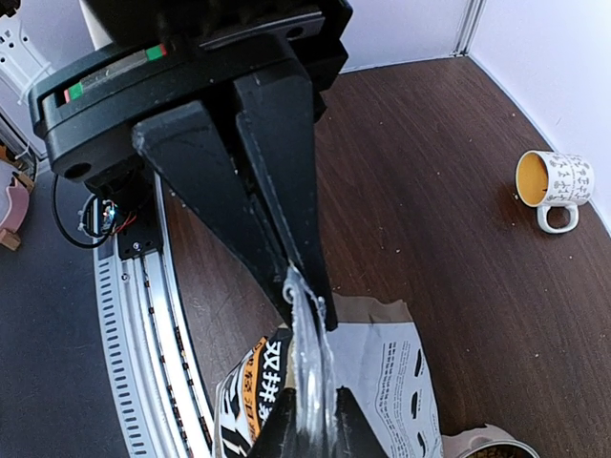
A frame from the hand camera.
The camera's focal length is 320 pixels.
the spot at pixel x=85, y=341 distance to camera: 35 centimetres.
the spot at pixel x=265, y=333 camera distance: 37 centimetres.
the spot at pixel x=532, y=57 camera depth: 49 centimetres.
